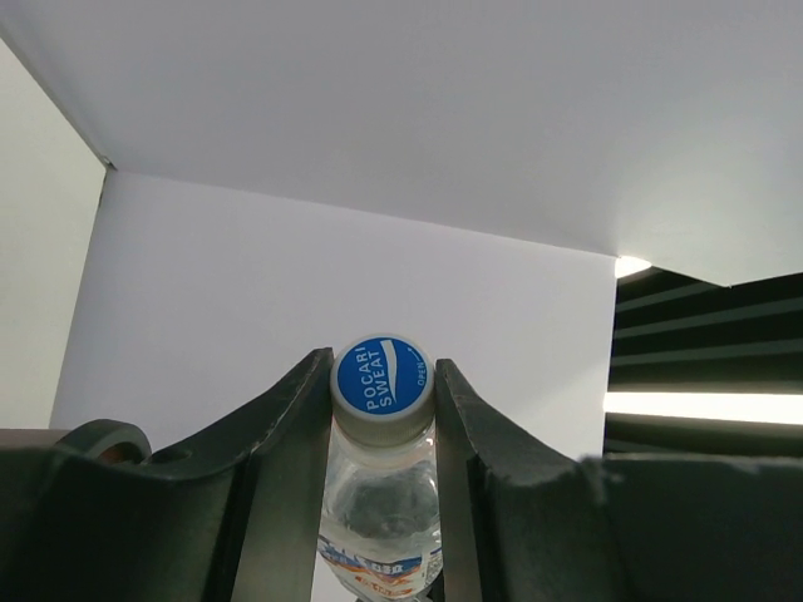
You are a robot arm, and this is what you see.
Q: how far are the fingertips from the bottle?
[1] 0.052 m
[2] 0.093 m
[3] 0.029 m
1
